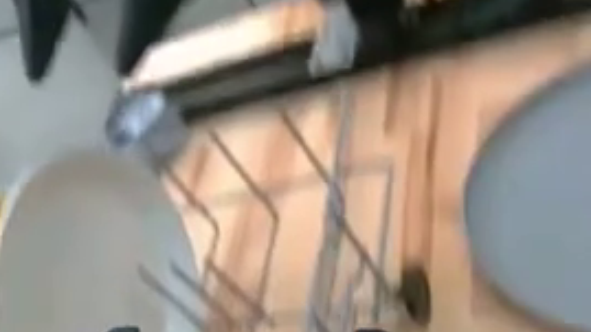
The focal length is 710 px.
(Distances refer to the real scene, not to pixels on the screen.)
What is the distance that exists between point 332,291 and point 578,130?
0.748 feet

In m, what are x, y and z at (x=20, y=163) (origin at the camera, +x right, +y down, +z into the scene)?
(-1.115, -0.013, 2.778)

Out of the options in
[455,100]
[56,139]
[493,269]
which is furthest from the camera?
[56,139]

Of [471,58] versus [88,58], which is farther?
[88,58]

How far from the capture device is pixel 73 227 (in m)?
0.49

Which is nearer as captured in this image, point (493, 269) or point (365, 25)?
point (493, 269)

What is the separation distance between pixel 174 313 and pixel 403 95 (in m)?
0.31

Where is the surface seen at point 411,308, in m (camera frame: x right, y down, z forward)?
(0.083, 0.105, 0.533)

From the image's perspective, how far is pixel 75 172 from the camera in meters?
0.49

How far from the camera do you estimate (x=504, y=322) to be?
519 mm

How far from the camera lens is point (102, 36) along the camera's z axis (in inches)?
125.99

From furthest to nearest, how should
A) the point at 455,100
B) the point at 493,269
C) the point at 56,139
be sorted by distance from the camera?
the point at 56,139 → the point at 455,100 → the point at 493,269

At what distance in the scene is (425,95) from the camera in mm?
710

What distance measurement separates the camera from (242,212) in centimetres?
71.1

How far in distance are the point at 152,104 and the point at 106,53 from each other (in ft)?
7.78

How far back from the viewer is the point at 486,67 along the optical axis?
69.9 cm

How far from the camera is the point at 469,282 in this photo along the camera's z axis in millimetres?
552

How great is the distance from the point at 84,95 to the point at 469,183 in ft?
8.31

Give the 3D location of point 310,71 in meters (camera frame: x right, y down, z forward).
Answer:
(0.013, -0.099, 0.784)

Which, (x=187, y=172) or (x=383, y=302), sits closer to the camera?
(x=383, y=302)

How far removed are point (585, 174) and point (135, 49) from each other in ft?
1.16

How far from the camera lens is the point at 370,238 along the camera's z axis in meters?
0.62

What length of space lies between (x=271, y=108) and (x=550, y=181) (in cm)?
32.3
